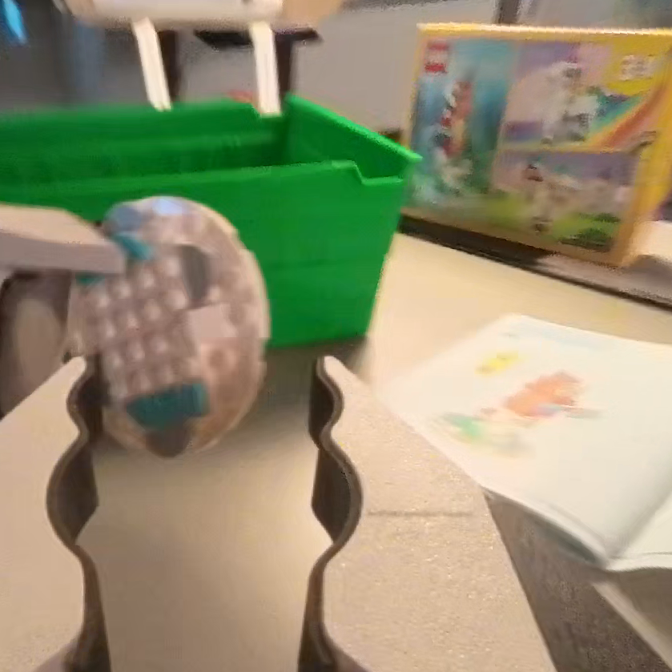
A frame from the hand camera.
Does the colourful toy box near (553, 142) appear closer to the camera than the spot at pixel (256, 365) in this picture? Write 1 for yes and 0 for no. 0
Checking: how far is the green bin near (320, 183) from my camera right now (centimeters)? In camera coordinates, the green bin near (320, 183) has a depth of 33.2 centimeters.
Give me the depth of the grey table near (521, 283). [centimeters] In this image, the depth of the grey table near (521, 283) is roughly 48.4 centimeters.
The spot at pixel (577, 597) or the spot at pixel (373, 123), which one's closer? Weighing the spot at pixel (373, 123) against the spot at pixel (577, 597) for camera distance, the nearer is the spot at pixel (577, 597).
What's the depth to the spot at pixel (98, 264) (centimeters)? The picture puts the spot at pixel (98, 264) at a depth of 14.9 centimeters.
If I'm looking through this camera, how far away is the spot at pixel (18, 427) (centimeters)? The scene depth at the spot at pixel (18, 427) is 9.9 centimeters.
How far is the spot at pixel (460, 286) from where the picture was taken (centimeters)? The camera sees the spot at pixel (460, 286) at a depth of 47.5 centimeters.
